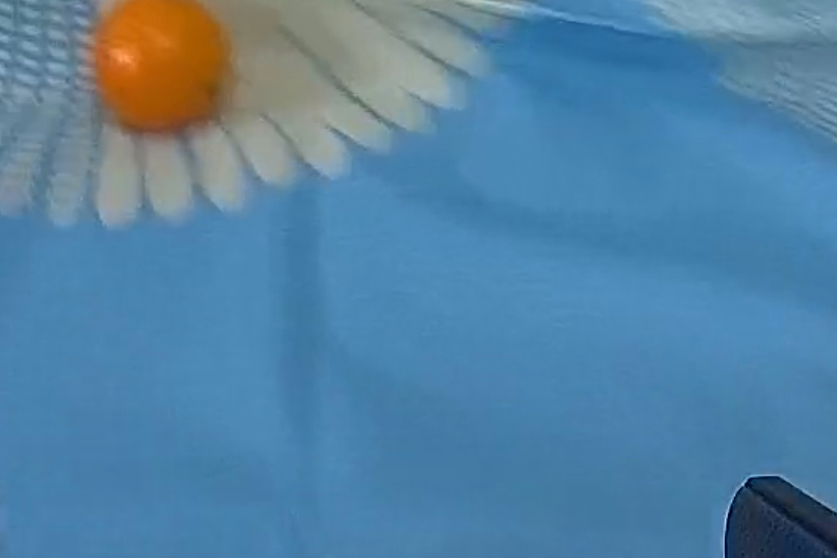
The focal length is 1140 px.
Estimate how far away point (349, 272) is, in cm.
26.2
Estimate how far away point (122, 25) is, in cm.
29.2
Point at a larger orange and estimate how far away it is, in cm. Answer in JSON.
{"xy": [156, 47], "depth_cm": 28.8}
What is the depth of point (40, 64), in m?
0.32
